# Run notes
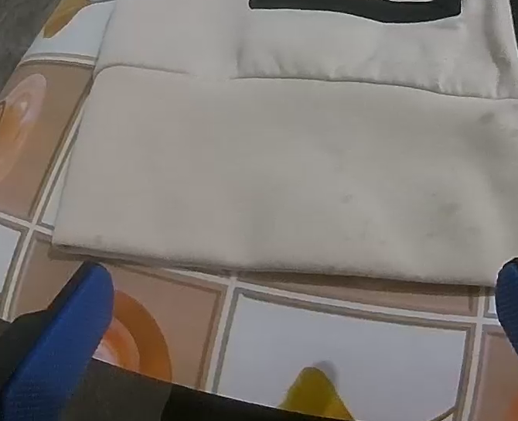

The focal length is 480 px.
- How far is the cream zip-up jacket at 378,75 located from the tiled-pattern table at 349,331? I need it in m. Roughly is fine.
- 0.12 m
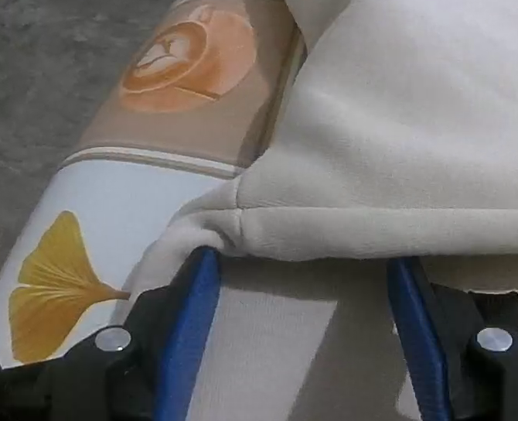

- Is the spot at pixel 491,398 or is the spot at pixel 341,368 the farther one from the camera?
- the spot at pixel 341,368
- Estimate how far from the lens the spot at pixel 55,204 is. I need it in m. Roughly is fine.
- 0.15 m
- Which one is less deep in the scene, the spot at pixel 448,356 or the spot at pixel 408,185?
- the spot at pixel 448,356
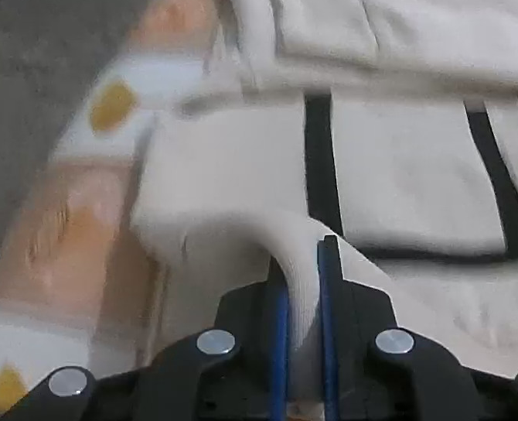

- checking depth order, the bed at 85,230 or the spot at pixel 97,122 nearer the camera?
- the bed at 85,230
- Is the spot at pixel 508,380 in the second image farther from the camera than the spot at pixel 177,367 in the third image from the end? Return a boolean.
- false
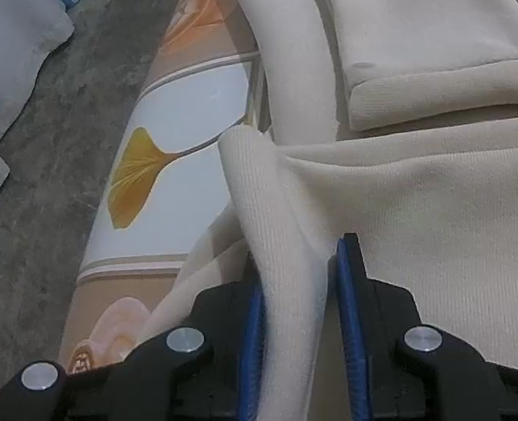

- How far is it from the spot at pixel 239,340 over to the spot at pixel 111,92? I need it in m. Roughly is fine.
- 1.13 m
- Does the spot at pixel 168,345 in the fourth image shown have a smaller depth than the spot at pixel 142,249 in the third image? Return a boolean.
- true
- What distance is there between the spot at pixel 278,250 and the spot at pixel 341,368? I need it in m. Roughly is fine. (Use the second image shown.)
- 0.03 m
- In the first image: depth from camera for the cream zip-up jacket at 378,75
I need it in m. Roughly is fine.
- 0.21 m
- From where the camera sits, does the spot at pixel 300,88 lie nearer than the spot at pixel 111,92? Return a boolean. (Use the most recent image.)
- true
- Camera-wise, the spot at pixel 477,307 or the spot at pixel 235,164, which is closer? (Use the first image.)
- the spot at pixel 477,307
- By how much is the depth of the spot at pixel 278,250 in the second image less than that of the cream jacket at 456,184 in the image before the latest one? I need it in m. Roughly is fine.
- 0.12 m
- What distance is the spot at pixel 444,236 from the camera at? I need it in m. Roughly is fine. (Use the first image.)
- 0.17 m
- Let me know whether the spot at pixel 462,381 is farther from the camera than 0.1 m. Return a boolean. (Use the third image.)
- false
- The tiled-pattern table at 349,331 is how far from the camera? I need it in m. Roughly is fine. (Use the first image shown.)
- 0.17 m
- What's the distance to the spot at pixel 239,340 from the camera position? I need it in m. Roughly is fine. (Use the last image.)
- 0.09 m
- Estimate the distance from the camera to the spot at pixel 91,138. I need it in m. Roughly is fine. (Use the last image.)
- 1.05 m
